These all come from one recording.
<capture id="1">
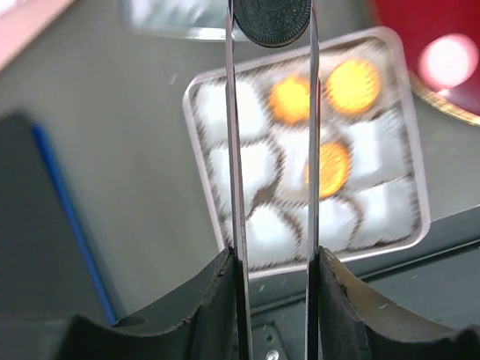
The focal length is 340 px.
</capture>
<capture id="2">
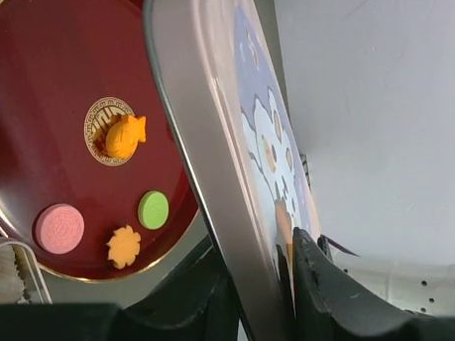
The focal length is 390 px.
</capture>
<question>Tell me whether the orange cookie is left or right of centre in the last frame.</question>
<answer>left</answer>
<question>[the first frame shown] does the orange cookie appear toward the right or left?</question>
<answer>right</answer>
